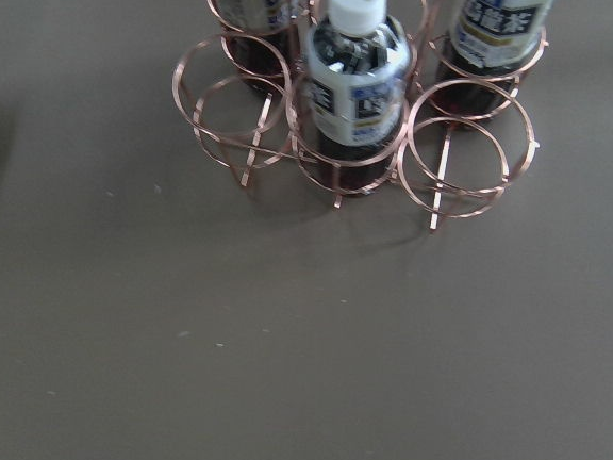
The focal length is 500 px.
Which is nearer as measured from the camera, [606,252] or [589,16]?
[606,252]

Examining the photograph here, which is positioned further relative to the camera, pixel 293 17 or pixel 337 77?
pixel 293 17

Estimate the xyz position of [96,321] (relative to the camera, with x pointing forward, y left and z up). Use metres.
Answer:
(0.456, 0.194, -0.084)

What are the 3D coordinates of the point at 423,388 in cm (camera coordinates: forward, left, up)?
(42.5, -9.9, -13.5)

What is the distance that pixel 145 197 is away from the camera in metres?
0.482

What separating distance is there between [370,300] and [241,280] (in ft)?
0.393

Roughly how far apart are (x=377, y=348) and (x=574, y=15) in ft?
1.274

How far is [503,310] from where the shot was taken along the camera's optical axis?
436 mm

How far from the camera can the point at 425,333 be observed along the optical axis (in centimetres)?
43.5

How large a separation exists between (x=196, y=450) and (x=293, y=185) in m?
0.251

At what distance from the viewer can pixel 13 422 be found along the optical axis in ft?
1.442

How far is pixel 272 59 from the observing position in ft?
1.515

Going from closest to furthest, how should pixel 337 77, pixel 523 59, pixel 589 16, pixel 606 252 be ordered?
1. pixel 337 77
2. pixel 523 59
3. pixel 606 252
4. pixel 589 16

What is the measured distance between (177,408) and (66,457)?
105 millimetres

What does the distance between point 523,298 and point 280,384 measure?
22.5cm

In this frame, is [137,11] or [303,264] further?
[137,11]

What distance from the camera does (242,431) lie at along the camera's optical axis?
0.426 m

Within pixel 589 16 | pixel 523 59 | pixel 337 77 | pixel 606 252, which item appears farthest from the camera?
pixel 589 16

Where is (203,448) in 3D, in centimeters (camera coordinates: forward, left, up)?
(42.5, 8.8, -18.7)

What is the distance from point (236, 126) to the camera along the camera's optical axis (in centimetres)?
49.4

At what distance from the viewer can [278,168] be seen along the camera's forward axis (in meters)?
0.480

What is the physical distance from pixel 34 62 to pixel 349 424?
0.489 meters

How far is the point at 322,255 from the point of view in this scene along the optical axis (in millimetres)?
457
